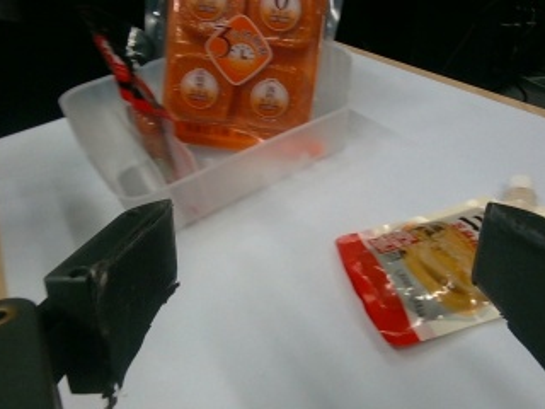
What distance is point <234, 120> from the camera at in cm?
Approximately 37.1 cm.
Which one is closer up, point <184, 391> or point <540, 128>?
Point <184, 391>.
Say whether point <494, 232> sits closer to the lens than point <447, 43> does.
Yes.
From the camera, how far is point <7, 256> in cm?
Approximately 32.1 cm.
What's the distance from my viewpoint to point <171, 79> in cm?
Approximately 36.0 cm.
I want to know how far point <184, 391> is from point <234, 120>. Report lengths in cm.
Approximately 24.8 cm.
